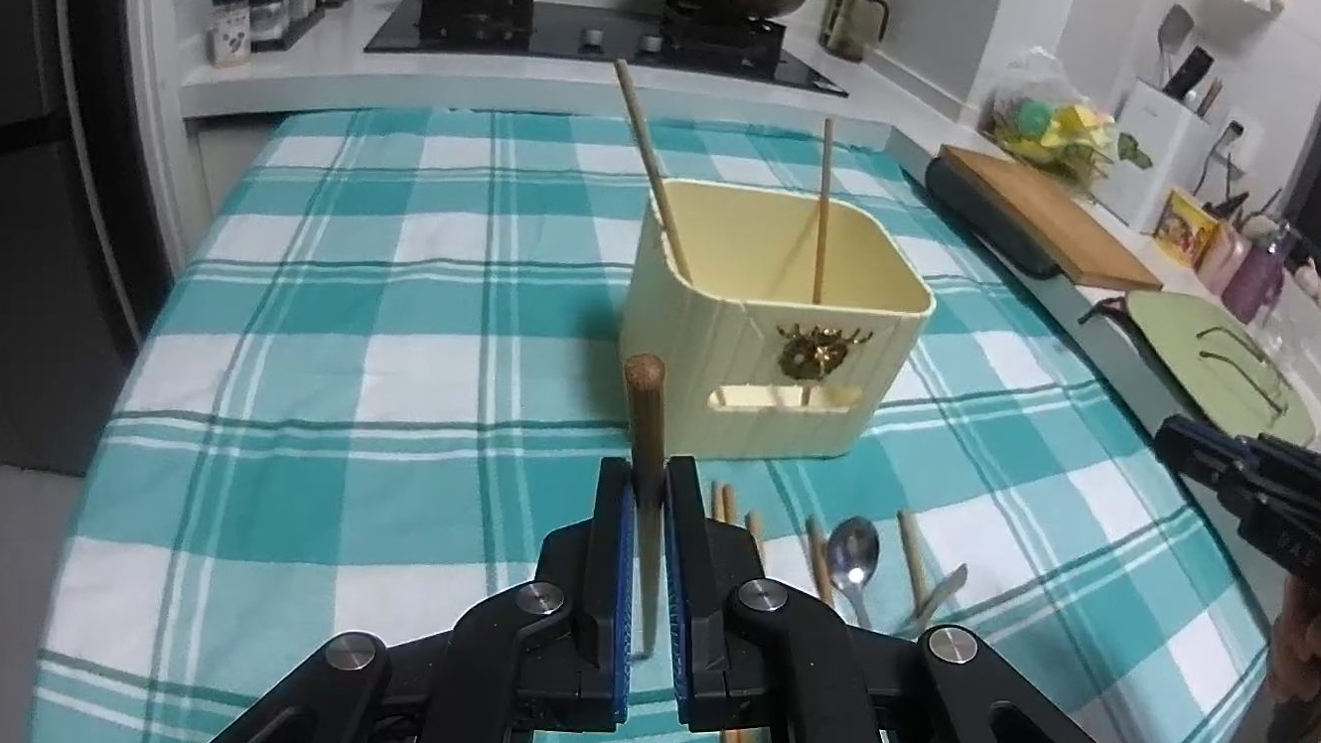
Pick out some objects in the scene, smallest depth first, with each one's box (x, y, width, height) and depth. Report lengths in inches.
- metal spoon: [825, 517, 55, 113], 12.2 in
- cream plastic basket: [621, 180, 315, 279], 12.6 in
- wooden cutting board: [940, 145, 222, 145], 22.7 in

